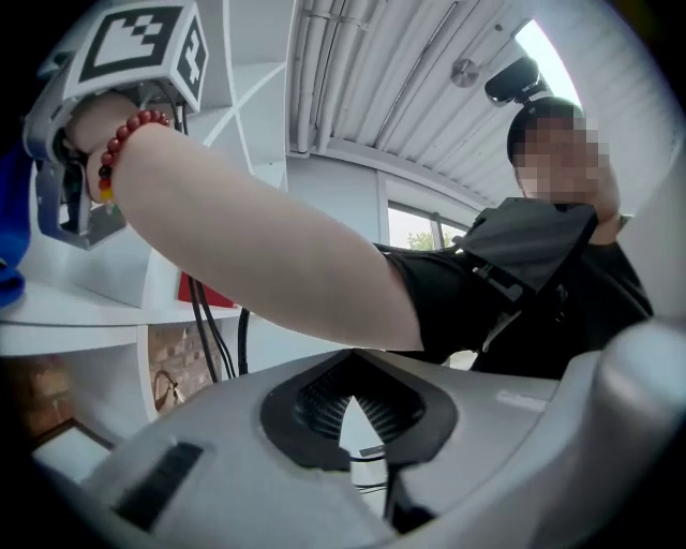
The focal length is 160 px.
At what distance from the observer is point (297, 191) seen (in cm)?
128.5

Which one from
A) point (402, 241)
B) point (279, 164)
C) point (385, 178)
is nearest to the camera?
point (279, 164)

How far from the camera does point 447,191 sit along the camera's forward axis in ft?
5.804

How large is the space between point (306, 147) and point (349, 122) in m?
0.560

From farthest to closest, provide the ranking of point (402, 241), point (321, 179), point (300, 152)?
point (402, 241) > point (321, 179) > point (300, 152)

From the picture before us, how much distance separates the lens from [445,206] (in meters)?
1.919

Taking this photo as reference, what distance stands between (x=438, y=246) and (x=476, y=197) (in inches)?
41.59

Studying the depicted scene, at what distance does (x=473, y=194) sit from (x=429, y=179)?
92.7 cm

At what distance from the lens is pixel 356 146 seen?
1430 mm

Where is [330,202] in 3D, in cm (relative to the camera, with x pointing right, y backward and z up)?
(-14.3, -134.8, 61.1)

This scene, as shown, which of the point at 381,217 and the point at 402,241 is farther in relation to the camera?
the point at 402,241

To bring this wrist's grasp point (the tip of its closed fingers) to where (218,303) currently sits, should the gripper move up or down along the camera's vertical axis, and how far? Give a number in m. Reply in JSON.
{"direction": "down", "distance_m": 0.036}

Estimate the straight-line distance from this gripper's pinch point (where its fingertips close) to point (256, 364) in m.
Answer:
0.859

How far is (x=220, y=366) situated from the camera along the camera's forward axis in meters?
0.636

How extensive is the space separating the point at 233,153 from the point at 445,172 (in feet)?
7.558

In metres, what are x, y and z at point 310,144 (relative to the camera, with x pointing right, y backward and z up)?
(-0.318, -1.171, 1.105)

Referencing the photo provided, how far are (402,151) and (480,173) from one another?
1122mm

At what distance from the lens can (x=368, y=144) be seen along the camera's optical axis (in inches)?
57.70

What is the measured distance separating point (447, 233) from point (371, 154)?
154.3 centimetres

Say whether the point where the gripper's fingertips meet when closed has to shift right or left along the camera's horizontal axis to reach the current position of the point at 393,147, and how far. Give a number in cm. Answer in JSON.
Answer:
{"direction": "right", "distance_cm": 49.8}

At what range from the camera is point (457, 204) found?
189.3 centimetres

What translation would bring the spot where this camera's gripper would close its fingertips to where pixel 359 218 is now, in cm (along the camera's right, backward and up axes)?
(10.2, -127.8, 52.8)

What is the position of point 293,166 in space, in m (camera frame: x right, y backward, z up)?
(-0.510, -1.337, 0.997)

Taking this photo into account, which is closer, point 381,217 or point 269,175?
point 269,175

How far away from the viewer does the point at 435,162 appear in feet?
5.170

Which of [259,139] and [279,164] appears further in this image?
[279,164]

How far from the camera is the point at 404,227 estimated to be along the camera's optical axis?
1911 mm
